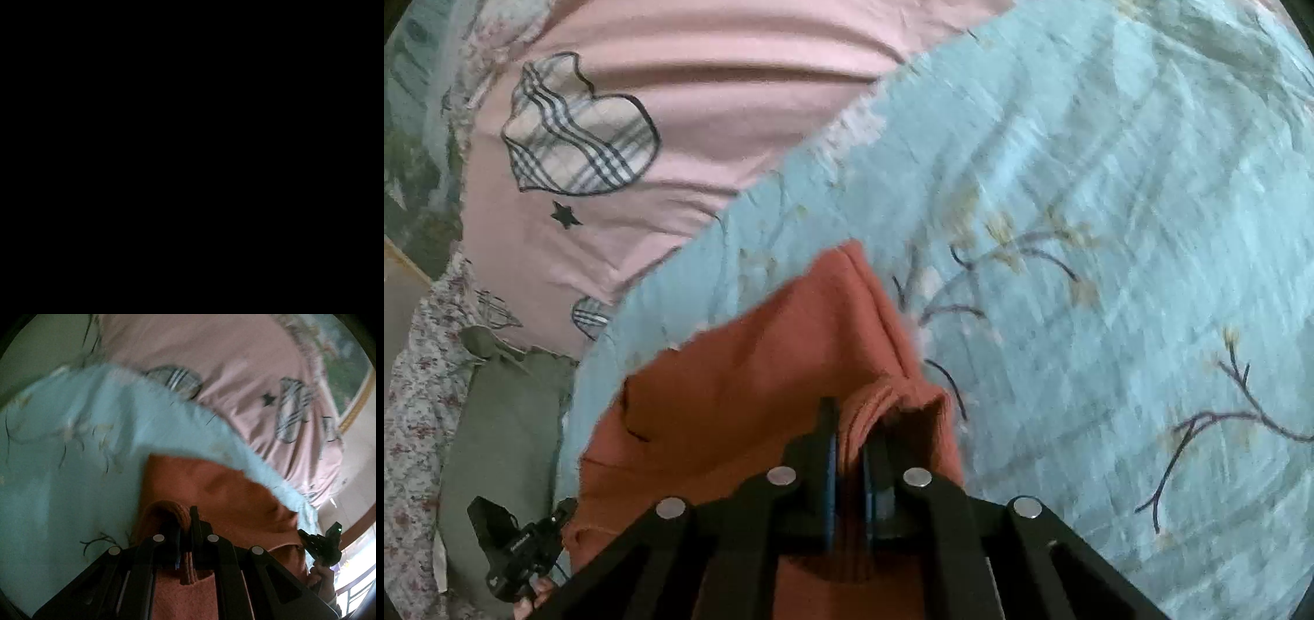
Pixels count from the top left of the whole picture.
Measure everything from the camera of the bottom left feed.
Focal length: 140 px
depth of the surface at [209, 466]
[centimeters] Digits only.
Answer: 22.7
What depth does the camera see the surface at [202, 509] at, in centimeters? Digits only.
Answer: 18.4
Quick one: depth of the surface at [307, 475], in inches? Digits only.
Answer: 18.6
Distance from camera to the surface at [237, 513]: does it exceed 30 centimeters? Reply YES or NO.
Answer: NO
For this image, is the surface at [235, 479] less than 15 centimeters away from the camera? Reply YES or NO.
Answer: NO
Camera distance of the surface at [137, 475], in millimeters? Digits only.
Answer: 164
